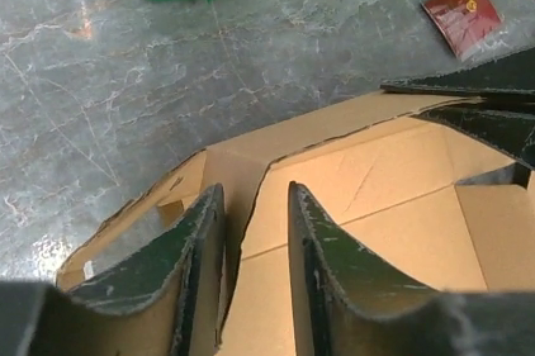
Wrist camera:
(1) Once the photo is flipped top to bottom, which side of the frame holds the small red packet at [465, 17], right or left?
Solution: Right.
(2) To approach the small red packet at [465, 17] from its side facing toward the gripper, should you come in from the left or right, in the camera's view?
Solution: Left.
